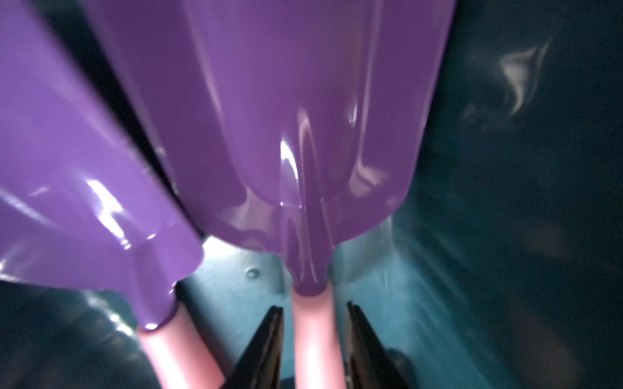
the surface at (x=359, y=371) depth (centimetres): 8.0
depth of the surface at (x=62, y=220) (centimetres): 7.5
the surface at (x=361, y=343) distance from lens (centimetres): 7.3
